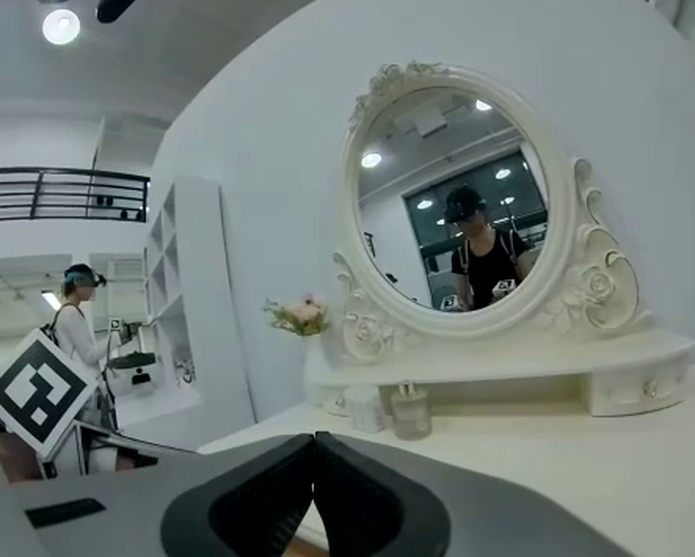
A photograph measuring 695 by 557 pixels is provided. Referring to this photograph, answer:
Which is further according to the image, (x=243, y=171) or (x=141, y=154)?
(x=141, y=154)

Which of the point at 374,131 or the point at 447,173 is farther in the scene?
the point at 374,131

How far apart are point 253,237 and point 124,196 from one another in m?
3.114

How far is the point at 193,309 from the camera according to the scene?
90.6 cm

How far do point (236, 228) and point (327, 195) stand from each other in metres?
0.563

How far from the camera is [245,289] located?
0.994 meters

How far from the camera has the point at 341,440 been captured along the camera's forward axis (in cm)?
8.6

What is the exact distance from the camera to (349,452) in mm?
77

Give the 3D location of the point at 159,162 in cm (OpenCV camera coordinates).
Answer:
(-213.0, -146.3, 220.6)

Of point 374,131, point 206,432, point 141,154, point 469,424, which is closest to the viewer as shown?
point 469,424

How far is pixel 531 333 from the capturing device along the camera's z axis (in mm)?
389

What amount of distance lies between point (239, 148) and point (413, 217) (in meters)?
0.996

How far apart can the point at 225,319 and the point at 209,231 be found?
0.453 meters

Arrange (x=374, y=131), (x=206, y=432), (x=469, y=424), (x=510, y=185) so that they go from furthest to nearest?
(x=206, y=432) > (x=374, y=131) > (x=510, y=185) > (x=469, y=424)

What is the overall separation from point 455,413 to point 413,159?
1.874 feet

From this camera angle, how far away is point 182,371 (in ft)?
4.024

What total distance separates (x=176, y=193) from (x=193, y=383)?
1029 mm

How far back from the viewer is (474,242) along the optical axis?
0.488m

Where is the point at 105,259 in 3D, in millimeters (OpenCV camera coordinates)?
(-2866, -354, 2042)

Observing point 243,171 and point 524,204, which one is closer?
point 524,204

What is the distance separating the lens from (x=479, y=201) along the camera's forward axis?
486mm

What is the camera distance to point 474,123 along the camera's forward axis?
0.485 meters

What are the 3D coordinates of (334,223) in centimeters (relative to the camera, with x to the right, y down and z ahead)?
(-3.4, -15.5, 67.3)
